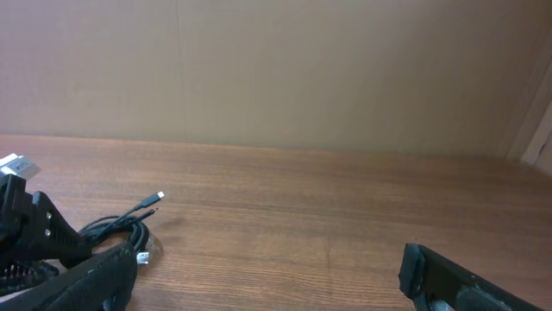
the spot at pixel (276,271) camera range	32.1 centimeters
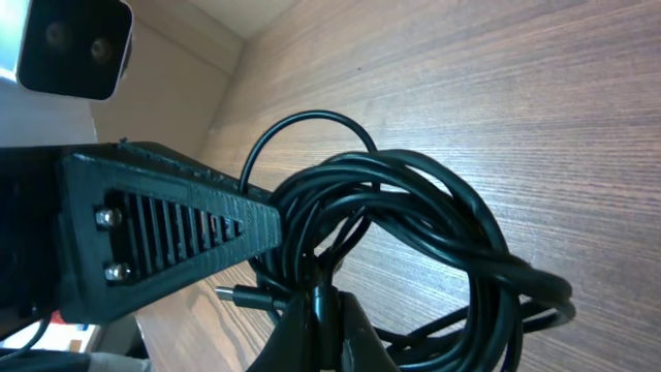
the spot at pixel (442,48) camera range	34.2 centimeters
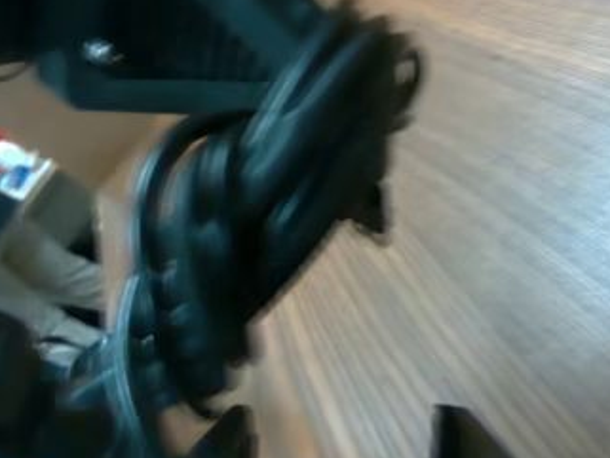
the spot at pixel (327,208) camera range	9.3 centimeters
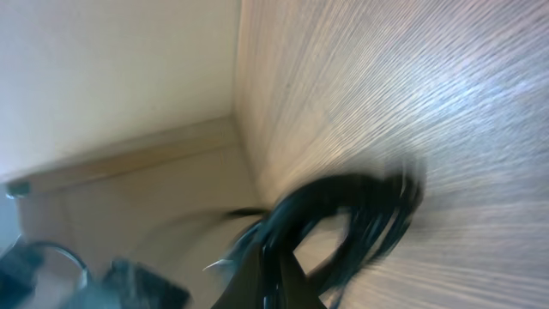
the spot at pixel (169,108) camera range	86.8 centimeters
